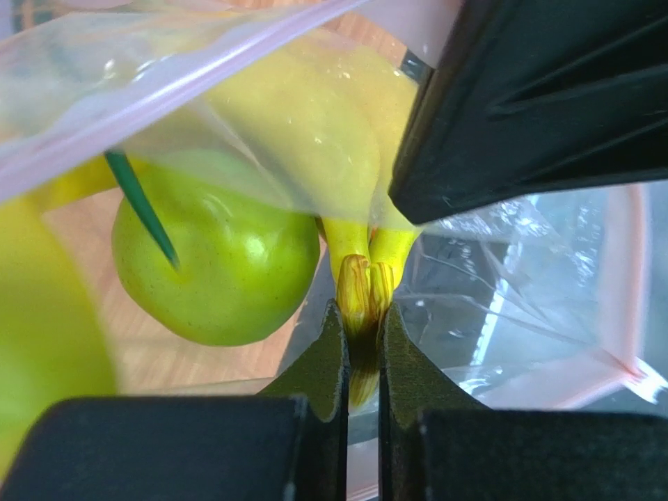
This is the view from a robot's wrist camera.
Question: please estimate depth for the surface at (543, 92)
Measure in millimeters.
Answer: I'd say 72 mm.

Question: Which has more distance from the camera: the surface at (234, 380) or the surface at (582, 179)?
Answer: The surface at (234, 380).

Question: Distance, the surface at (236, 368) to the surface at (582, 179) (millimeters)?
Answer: Straight line: 283 mm.

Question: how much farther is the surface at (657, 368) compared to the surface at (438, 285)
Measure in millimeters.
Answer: Depth difference is 91 mm.

